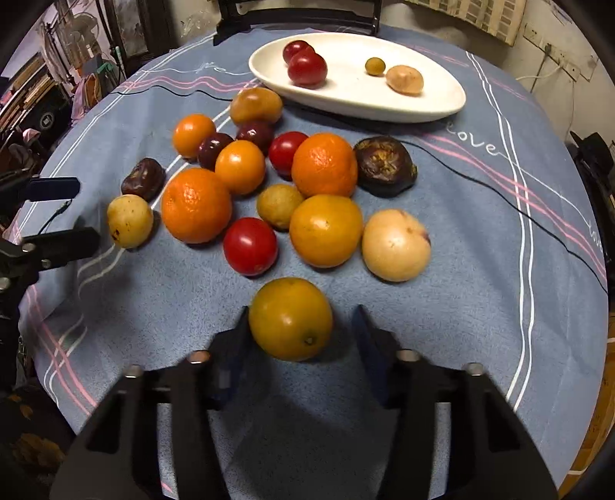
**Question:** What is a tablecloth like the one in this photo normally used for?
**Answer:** It is normally used to cover a table, protecting its surface and making it look nicer.

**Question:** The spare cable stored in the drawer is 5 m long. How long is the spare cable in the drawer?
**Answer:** The spare cable in the drawer is 5 m long.

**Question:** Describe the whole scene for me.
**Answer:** A group of round fruits and vegetables in red, orange, yellow and brown sits on a table covered with a blue-grey cloth with white and pink lines. Behind them is a white oval plate holding a few more pieces. Dark gripper fingers reach in from the bottom of the view around a yellowish-orange fruit, and other black equipment shows at the left edge.

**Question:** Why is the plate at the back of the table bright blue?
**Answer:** The plate is actually white, not bright blue.

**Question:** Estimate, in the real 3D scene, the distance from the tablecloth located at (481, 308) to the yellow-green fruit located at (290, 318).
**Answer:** Around 12.1 cm

